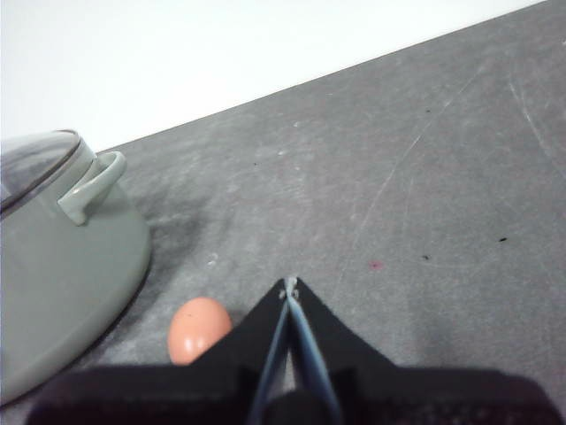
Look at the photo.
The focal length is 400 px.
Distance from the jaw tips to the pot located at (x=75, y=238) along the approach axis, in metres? Approximately 0.158 m.
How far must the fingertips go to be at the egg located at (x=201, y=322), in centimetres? Approximately 14.9 cm.
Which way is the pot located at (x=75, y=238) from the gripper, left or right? Left.
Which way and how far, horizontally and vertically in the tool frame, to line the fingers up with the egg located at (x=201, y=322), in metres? Left by 0.058 m; down by 0.091 m.
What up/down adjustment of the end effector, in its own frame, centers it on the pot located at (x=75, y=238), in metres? Down by 0.055 m.
